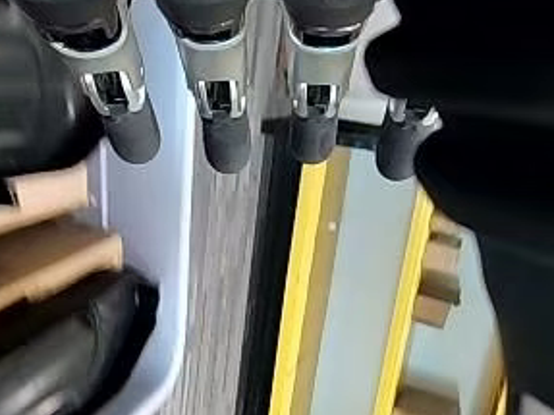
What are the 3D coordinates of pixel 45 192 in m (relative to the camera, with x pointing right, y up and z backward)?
(-0.165, 0.010, -0.428)

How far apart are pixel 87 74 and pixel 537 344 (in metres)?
0.114

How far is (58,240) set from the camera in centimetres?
44.7

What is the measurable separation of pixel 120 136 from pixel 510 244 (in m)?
0.125

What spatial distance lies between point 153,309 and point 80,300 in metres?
0.088

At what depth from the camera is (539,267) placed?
6.3 centimetres

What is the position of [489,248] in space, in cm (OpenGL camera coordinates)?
(2.4, -0.5, -7.0)

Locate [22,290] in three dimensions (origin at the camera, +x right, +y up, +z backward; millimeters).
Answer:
(-168, -55, -388)

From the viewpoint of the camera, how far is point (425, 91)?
69 mm

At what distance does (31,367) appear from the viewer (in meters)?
0.372

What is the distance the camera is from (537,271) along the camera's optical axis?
0.210ft

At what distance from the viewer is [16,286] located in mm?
384

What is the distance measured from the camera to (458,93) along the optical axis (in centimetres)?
6.5

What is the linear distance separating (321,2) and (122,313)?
399 mm

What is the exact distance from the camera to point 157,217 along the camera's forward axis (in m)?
0.500

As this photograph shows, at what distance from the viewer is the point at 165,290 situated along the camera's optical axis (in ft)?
1.685
